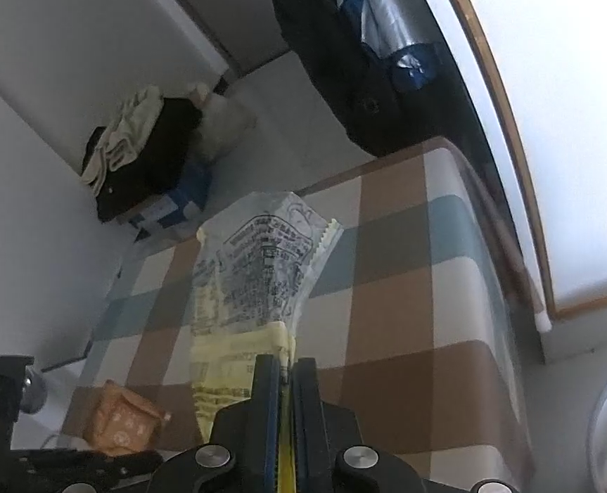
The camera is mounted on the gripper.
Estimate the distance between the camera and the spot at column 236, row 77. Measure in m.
2.59
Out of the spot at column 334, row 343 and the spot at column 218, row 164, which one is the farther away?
spot at column 218, row 164
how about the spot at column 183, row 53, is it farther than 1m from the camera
yes
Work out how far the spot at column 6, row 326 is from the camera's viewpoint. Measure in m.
1.04
